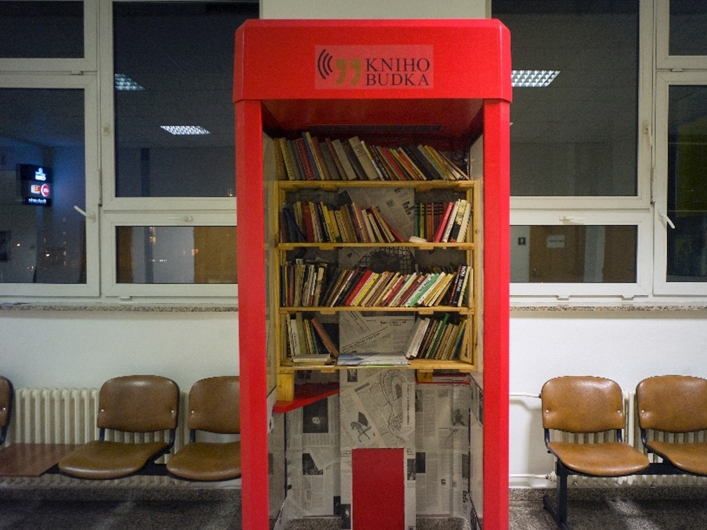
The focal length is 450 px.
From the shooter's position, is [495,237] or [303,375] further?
[303,375]

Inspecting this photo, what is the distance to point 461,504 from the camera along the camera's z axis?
9.24ft

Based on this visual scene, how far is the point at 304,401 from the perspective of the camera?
247 cm

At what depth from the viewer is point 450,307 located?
2.42 meters

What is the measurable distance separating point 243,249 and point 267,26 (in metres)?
0.96

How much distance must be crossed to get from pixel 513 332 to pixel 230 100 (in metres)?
2.65

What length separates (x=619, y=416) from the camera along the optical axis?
2.83m

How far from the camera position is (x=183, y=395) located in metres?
3.23

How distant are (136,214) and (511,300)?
277cm

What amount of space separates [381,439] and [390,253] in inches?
44.1

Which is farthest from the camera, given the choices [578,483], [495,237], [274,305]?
[578,483]

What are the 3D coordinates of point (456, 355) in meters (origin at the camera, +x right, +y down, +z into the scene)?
(0.59, 0.52, 2.55)

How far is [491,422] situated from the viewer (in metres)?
2.05

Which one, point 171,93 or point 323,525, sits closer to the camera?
point 323,525

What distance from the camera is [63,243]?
3.55 meters

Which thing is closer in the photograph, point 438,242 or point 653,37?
point 438,242

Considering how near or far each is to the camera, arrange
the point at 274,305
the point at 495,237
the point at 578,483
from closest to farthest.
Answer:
the point at 495,237 < the point at 274,305 < the point at 578,483

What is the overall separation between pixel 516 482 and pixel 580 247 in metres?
1.71

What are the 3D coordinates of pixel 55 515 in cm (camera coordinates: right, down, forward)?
(-193, 164, 312)

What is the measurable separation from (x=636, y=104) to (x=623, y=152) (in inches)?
14.2

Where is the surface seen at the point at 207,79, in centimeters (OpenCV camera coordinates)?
(-107, -137, 348)

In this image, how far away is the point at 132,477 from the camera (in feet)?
10.5

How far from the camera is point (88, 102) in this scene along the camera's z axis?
348cm
